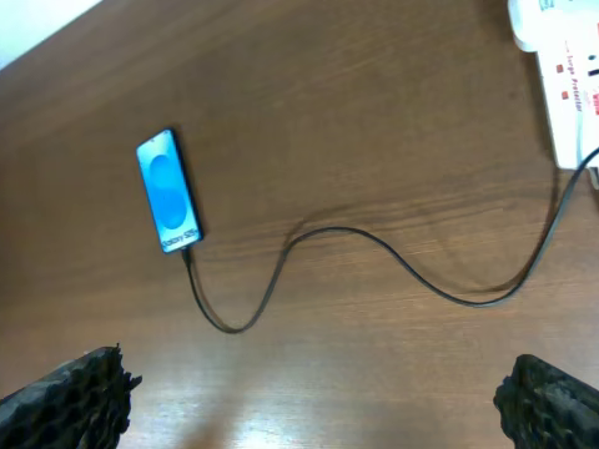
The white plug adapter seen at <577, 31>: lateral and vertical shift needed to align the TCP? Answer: right 20 centimetres, up 8 centimetres
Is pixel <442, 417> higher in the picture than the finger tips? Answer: no
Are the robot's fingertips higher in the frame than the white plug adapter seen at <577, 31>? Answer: no
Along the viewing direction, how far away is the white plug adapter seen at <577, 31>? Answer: about 32 centimetres
